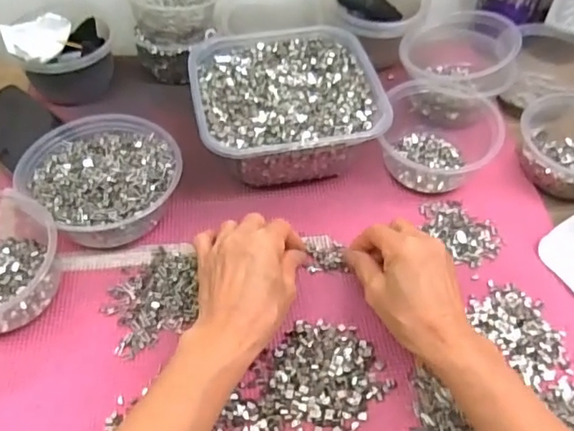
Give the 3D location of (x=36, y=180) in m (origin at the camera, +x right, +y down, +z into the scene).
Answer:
(-0.214, -0.030, 0.468)

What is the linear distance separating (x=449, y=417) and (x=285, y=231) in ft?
0.604

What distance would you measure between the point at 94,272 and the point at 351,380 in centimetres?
23.3

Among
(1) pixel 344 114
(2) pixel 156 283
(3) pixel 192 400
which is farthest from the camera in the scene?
(1) pixel 344 114

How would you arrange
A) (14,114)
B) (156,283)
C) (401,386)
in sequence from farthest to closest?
1. (14,114)
2. (156,283)
3. (401,386)

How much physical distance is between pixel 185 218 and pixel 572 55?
19.65 inches

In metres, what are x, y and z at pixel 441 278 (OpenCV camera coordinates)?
(0.110, 0.045, 0.389)

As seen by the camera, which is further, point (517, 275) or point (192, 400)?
point (517, 275)

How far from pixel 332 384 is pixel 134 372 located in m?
0.150

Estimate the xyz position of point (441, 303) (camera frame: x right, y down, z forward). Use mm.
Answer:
(107, 61, 379)

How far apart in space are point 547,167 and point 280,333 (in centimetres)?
29.7

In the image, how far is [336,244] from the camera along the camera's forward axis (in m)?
0.489

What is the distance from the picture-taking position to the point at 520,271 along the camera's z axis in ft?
1.563

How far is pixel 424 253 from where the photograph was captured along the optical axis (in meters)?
0.395

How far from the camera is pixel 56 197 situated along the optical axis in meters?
0.455

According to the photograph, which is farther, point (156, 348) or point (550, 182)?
point (550, 182)

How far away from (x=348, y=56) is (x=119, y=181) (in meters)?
0.260

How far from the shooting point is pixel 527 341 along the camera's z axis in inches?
16.91

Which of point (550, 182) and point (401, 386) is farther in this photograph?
point (550, 182)

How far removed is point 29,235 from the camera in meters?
0.476

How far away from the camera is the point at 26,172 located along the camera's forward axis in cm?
47.4

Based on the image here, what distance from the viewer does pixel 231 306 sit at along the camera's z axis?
0.381m

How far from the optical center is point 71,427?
39.0 cm
